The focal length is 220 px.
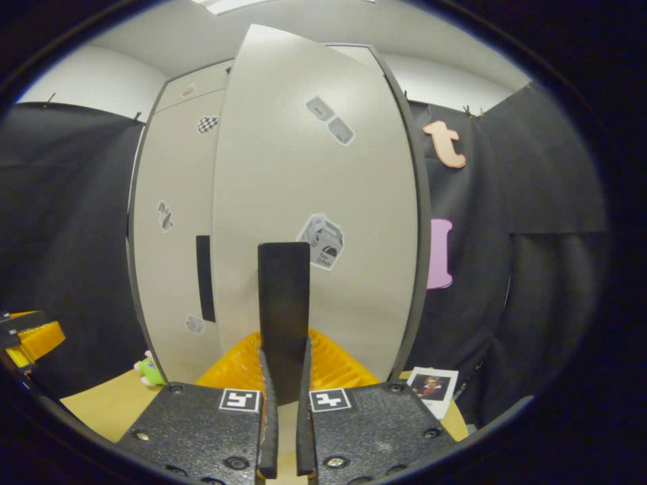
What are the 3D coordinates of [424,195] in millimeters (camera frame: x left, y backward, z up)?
(-140, -268, 72)

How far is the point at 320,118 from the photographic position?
0.701ft

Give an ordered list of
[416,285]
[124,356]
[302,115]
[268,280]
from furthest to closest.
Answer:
[124,356]
[416,285]
[302,115]
[268,280]

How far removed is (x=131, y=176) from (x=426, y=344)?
1.74m

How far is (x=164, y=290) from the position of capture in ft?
1.00

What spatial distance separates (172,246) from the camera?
299 millimetres

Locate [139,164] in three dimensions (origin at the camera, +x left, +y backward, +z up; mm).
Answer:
(368, -297, 192)

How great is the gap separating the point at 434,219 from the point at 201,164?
0.84m

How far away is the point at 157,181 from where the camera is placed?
29.6cm

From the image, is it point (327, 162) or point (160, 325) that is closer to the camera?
point (327, 162)

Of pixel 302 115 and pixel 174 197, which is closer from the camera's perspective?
pixel 302 115

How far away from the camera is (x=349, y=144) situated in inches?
8.80

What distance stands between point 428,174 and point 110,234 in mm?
1482

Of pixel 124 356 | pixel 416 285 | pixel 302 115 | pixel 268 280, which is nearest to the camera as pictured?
pixel 268 280

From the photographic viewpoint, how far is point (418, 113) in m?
0.81

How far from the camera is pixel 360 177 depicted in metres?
0.23

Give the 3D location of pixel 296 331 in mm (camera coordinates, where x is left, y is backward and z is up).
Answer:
(14, -117, -59)

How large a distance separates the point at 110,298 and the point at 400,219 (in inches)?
46.53

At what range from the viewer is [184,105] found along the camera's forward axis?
0.960 ft

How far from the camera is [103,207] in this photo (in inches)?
23.67

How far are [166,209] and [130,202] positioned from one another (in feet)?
0.39

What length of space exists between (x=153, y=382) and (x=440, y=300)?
1158 millimetres

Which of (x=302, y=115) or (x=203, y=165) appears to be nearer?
(x=302, y=115)
